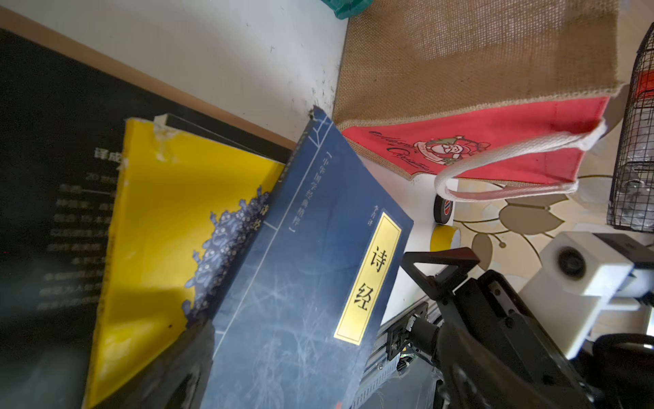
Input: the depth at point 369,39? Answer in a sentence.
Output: Seen from the camera, point 369,39 lies at a depth of 28.9cm.
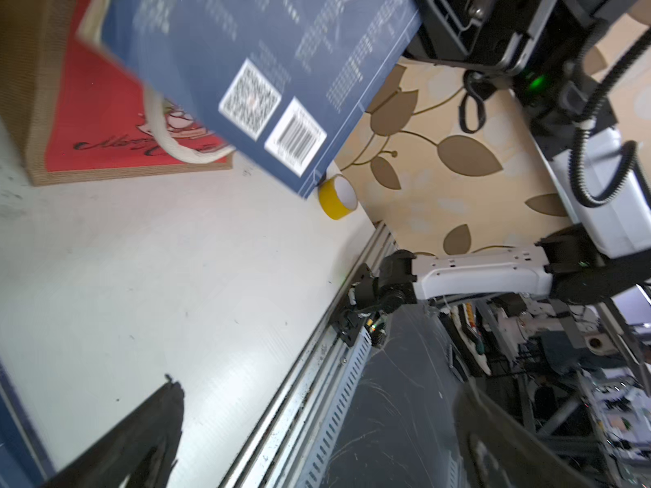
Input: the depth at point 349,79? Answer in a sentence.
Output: Seen from the camera, point 349,79 lies at a depth of 16.4cm.
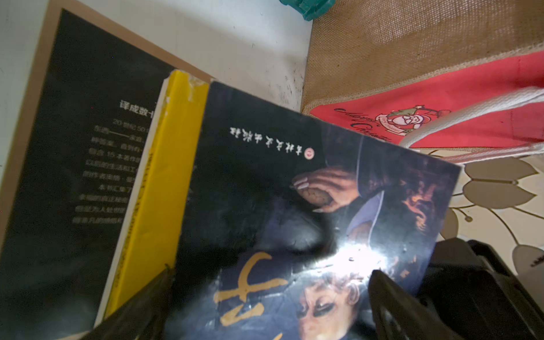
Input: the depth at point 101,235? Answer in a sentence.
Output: Seen from the camera, point 101,235 lies at a depth of 9.8cm.
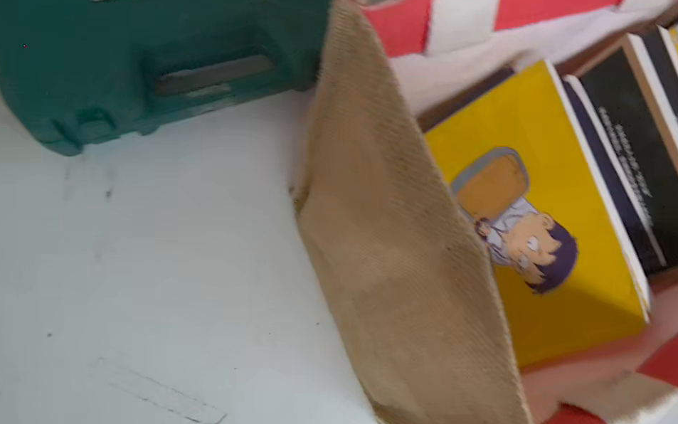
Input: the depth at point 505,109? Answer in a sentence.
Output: Seen from the camera, point 505,109 lies at a depth of 25.8cm.
